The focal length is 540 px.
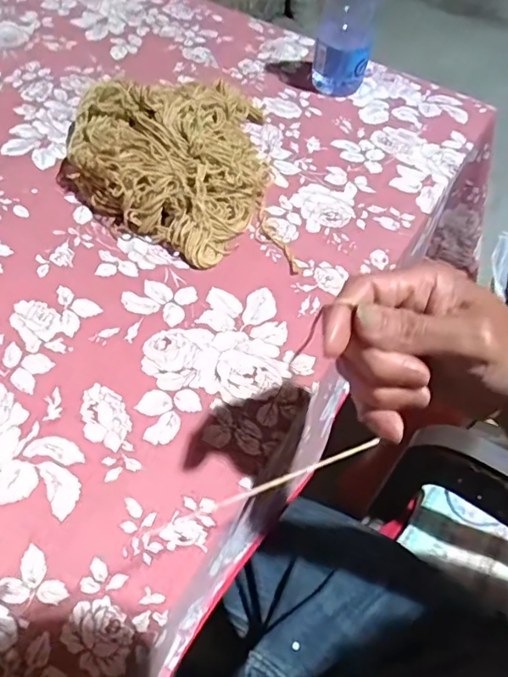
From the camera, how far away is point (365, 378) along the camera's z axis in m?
0.281

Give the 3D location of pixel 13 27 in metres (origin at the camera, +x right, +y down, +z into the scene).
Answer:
(-0.316, -0.408, 0.715)

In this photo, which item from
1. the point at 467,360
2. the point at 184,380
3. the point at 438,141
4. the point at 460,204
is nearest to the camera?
the point at 467,360

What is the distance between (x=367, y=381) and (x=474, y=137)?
49.7cm

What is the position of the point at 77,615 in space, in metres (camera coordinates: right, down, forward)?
(-0.107, 0.168, 0.337)

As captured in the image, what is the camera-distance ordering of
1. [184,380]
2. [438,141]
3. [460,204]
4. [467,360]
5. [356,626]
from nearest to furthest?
[467,360] < [184,380] < [356,626] < [438,141] < [460,204]

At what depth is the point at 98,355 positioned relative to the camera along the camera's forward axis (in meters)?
0.439

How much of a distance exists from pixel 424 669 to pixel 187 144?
481 millimetres

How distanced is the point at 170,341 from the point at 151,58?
445 millimetres

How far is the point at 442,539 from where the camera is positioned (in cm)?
64.7

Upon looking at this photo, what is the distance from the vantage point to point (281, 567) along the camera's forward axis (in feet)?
1.898

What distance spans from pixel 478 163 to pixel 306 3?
203.5 centimetres

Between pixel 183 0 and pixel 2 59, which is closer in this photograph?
pixel 2 59

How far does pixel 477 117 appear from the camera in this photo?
64.0 cm

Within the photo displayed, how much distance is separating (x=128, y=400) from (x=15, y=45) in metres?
0.544

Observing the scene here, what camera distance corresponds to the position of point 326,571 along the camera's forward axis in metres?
0.572

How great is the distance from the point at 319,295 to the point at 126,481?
22.3 centimetres

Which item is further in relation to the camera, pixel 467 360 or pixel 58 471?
pixel 58 471

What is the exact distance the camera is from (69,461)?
1.279 feet

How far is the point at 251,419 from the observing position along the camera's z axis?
0.413 metres

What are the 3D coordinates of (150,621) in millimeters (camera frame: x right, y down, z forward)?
(-63, 172, 336)

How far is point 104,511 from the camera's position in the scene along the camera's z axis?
372 mm

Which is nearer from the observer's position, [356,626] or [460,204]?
[356,626]
